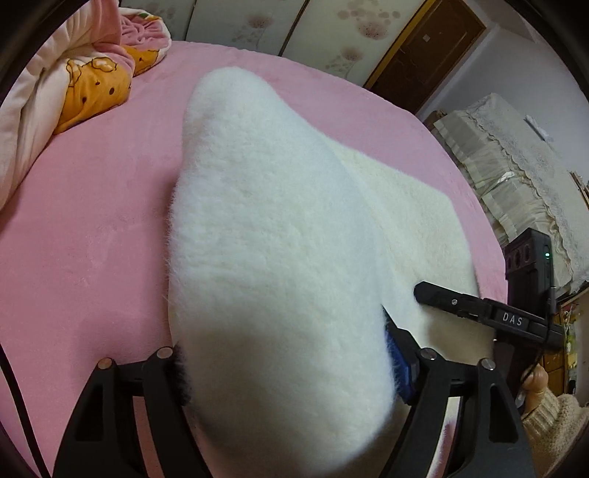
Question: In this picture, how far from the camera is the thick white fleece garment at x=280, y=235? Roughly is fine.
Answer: around 8 centimetres

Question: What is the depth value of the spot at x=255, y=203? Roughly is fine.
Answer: around 8 centimetres

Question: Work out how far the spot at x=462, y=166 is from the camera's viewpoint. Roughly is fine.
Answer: around 118 centimetres

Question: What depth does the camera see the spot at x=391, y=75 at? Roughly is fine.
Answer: around 164 centimetres

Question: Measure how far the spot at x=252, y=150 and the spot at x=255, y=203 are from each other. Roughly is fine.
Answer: around 3 centimetres

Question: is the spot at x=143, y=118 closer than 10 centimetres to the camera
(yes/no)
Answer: no

